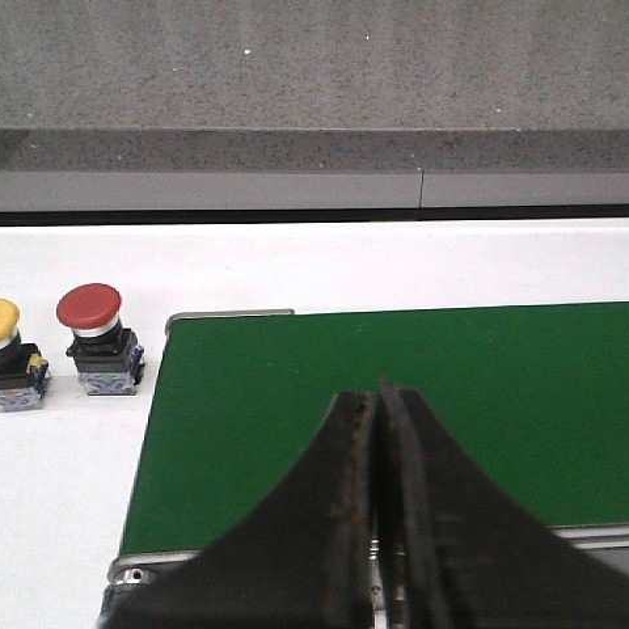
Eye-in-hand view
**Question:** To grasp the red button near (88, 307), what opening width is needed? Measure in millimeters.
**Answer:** About 37 millimeters.

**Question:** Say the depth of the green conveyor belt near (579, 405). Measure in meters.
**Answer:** It's about 0.358 meters away.

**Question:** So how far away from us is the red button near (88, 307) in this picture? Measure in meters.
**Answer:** The depth is 0.403 meters.

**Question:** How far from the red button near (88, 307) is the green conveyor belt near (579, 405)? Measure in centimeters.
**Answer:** I'd say 30.0 centimeters.

